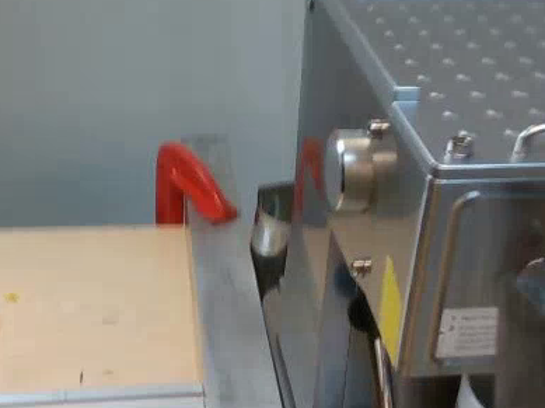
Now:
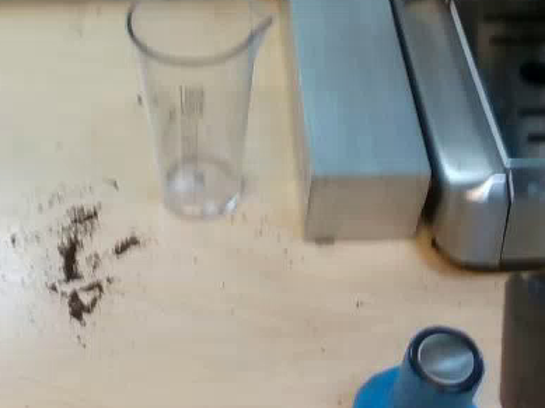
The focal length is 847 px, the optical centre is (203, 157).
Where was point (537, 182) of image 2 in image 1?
out of view
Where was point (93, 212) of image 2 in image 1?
out of view
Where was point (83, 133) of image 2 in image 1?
out of view
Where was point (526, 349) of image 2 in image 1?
on the gripper
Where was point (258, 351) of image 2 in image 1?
out of view
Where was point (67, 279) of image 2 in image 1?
out of view
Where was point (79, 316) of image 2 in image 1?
out of view
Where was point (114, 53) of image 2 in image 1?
out of view
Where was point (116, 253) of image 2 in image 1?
out of view
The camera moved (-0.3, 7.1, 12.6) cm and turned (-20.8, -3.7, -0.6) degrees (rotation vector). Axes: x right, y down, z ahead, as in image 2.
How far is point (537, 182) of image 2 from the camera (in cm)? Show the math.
In image 1: out of view, so can't triangulate
Depth ≈ 35.1 cm
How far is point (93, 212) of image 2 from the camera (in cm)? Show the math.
In image 1: out of view, so can't triangulate
Depth ≈ 41.1 cm
